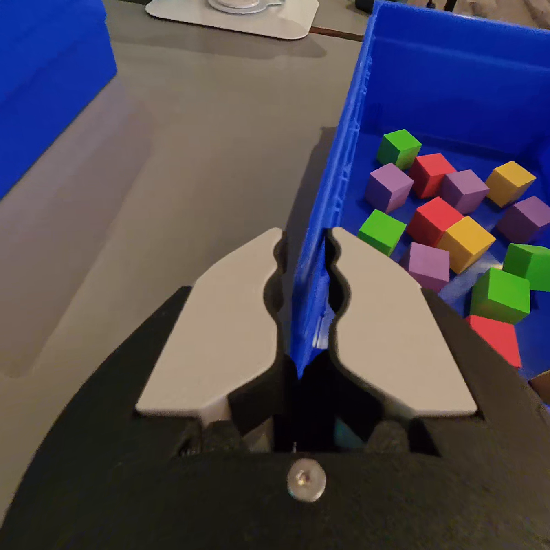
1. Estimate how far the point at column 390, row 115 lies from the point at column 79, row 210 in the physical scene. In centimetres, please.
28.8 centimetres
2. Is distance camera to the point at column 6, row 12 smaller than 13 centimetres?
no
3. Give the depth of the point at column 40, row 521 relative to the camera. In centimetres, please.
5.5 centimetres
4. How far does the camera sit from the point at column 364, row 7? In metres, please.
0.482 metres
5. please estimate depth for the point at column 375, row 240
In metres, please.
0.212 metres
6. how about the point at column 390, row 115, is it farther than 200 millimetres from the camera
yes
